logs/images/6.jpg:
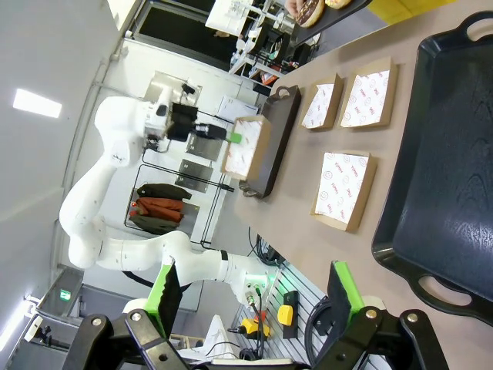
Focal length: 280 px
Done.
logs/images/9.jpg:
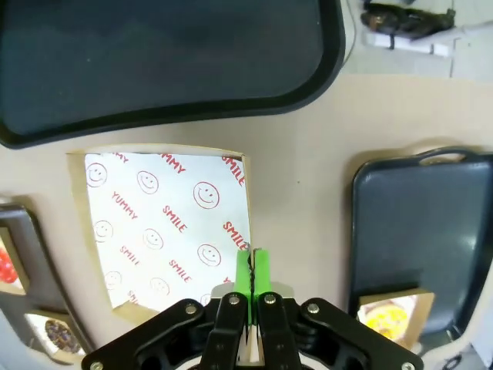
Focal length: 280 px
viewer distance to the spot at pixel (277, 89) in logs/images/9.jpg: 31 centimetres
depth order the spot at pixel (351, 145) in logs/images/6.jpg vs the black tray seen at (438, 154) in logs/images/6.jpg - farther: The spot at pixel (351, 145) in logs/images/6.jpg
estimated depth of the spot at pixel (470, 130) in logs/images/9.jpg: 31 centimetres
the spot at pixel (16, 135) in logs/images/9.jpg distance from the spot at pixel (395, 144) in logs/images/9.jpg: 57 centimetres
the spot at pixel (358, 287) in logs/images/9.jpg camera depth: 38 centimetres
